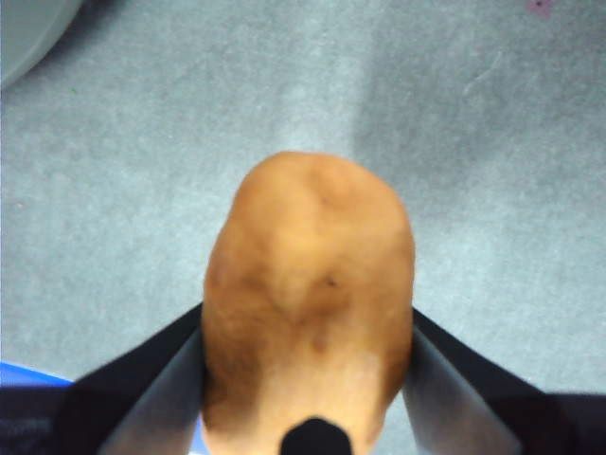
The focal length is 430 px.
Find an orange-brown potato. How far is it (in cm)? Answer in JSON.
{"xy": [308, 310], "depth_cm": 8.8}
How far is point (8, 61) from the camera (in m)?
0.18
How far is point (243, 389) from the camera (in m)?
0.10
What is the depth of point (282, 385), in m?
0.09
